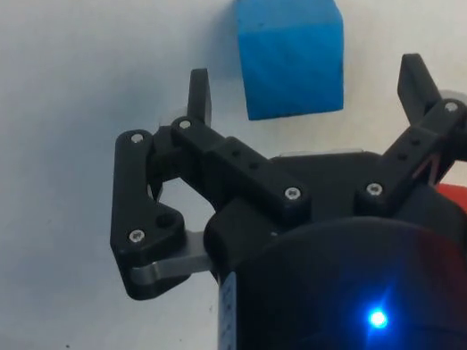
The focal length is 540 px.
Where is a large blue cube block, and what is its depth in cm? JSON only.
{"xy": [289, 29], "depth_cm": 25.5}
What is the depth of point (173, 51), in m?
0.316
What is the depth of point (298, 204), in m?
0.130
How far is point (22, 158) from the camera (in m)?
0.360
